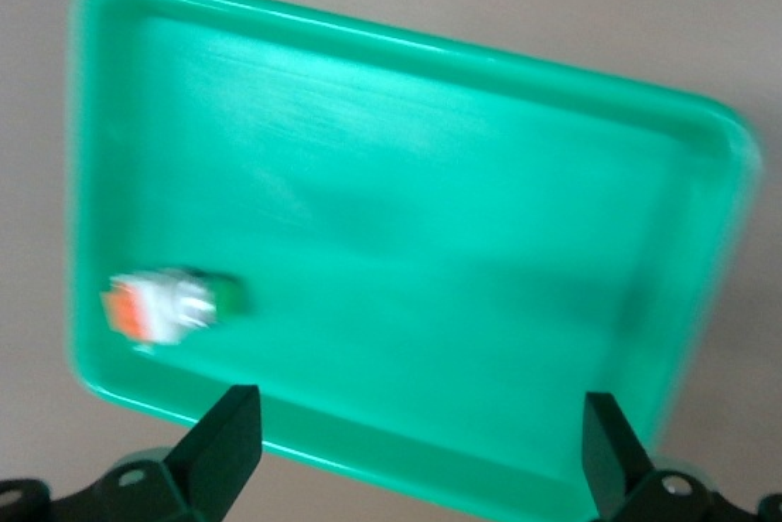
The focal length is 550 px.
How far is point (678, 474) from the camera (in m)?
0.107
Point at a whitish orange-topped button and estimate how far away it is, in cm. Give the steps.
Location: (167, 307)
Edge pixels: (171, 268), (179, 343)
Apparent size = √((179 − 171)² + (343 − 268)²) = 75 px
Physical size ≈ 4.3 cm
Depth = focal length × physical size / apparent size = 550 × 4.3 / 75 = 31.5 cm
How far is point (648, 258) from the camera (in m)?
0.285
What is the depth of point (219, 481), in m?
0.126
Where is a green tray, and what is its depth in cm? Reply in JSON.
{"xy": [426, 125], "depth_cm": 28.5}
